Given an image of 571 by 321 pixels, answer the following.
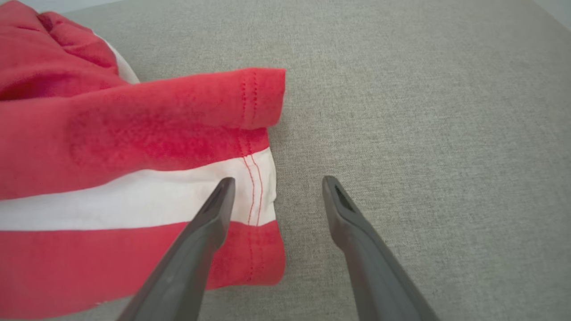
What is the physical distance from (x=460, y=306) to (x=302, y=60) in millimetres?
190

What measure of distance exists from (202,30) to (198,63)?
0.173 feet

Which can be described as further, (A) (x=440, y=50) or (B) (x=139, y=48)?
(B) (x=139, y=48)

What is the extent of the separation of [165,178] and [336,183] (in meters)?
0.10

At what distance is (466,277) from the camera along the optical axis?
10.8cm

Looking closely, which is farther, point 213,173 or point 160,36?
point 160,36

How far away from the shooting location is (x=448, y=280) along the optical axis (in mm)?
108

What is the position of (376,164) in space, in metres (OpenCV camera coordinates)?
(0.056, -0.008, 0.133)

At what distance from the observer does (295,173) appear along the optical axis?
5.31 inches

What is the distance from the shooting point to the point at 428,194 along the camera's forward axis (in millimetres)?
124

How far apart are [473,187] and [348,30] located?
0.536 ft

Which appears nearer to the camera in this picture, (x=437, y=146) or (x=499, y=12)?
(x=437, y=146)

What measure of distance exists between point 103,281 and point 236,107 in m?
0.11

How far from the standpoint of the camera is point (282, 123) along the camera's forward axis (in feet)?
0.49

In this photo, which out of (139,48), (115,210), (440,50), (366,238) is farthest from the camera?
(139,48)

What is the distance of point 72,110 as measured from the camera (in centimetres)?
8.9

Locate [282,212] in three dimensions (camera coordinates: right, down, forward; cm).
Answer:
(-0.2, 2.1, 12.7)

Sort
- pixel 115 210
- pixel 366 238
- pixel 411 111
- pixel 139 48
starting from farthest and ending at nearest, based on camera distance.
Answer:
pixel 139 48 → pixel 411 111 → pixel 115 210 → pixel 366 238

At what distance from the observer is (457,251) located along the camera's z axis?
112mm

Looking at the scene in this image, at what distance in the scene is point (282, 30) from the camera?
0.643 feet

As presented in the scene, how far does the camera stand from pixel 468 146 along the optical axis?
0.443 ft

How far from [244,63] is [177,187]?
0.12 metres

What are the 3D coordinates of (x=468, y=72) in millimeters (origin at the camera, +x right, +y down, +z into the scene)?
(143, -82, 163)
